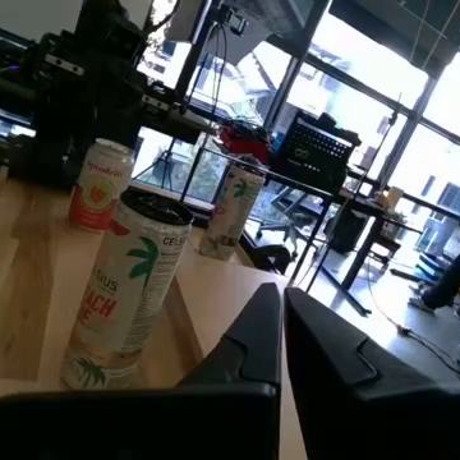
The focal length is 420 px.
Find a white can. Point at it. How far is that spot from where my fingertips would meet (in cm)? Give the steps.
Where the fingertips would meet: at (292, 301), depth ≈ 10.9 cm
White can: at (242, 185), depth ≈ 63.6 cm
Ahead = object depth - fingertip depth = 63.6 - 10.9 = 52.7 cm
Right of the fingertips ≈ -2.5 cm
Down from the fingertips ≈ -8.8 cm
Distance = sqrt(ahead^2 + right^2 + down^2) = sqrt(52.7^2 + (-2.5)^2 + (-8.8)^2) = 53.5 cm
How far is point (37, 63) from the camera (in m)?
0.471
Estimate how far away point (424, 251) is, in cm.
512.6
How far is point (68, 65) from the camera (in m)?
0.490
